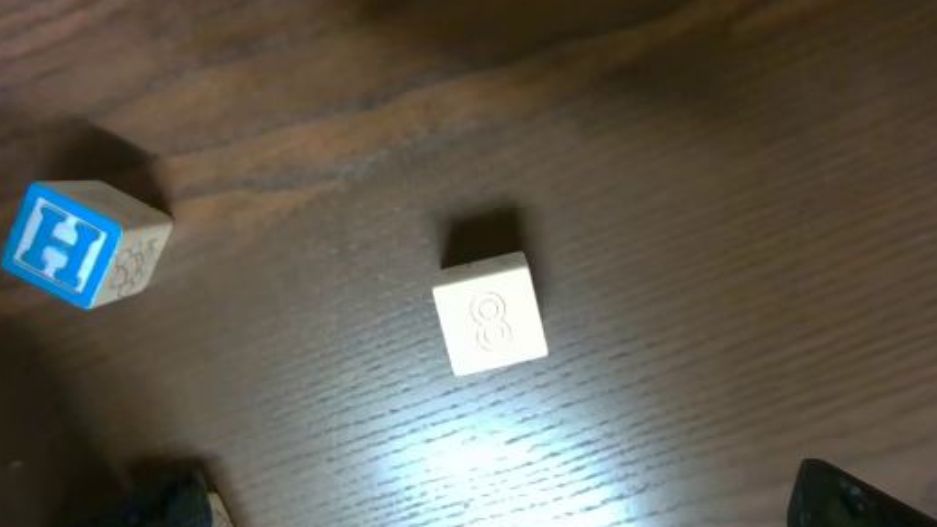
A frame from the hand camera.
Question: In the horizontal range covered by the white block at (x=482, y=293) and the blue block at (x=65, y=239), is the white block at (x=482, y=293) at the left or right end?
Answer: Right.

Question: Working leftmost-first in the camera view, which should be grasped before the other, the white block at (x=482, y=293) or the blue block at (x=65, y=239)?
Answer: The blue block.

